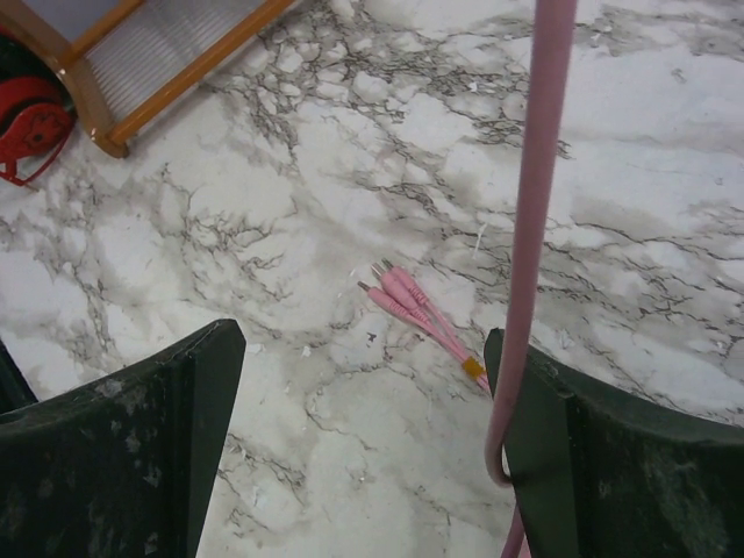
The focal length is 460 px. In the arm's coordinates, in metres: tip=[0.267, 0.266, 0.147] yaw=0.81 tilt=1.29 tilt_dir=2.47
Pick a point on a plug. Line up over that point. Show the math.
Plug: at (419, 312)
Spot straight below the gripper: (442, 400)
Offset right in the image ≈ -0.009 m
Offset up in the image ≈ 0.055 m
Image right, in the arm's axes = (cos(yaw), sin(yaw)) = (cos(0.81), sin(0.81)) = (0.689, 0.724)
Image up, in the arm's axes = (-sin(yaw), cos(yaw)) = (-0.724, 0.689)
Move = offset right * image right + offset up * image up = -0.009 * (0.689, 0.724) + 0.055 * (-0.724, 0.689) = (-0.046, 0.031) m
Goal = tip + move = (0.267, 0.266) + (-0.046, 0.031) = (0.221, 0.297) m
Length of the move = sqrt((-0.046)^2 + 0.031^2) = 0.055 m
Lined up already (within 0.02 m)? 0.055 >= 0.02, so no
